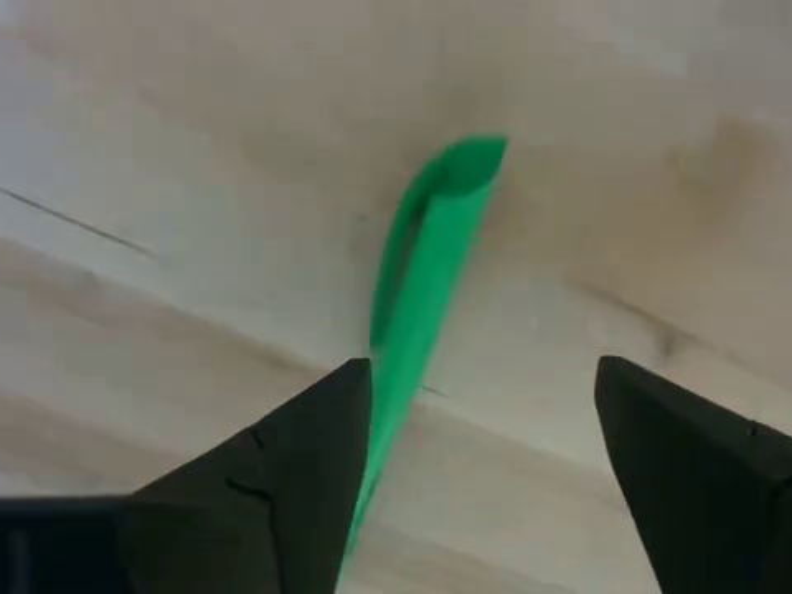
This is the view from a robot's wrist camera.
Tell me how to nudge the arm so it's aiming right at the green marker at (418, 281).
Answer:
Just 1.8 centimetres left and 1.4 centimetres up.
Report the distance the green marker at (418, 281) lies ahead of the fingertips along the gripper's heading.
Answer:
Looks like 2.8 centimetres.
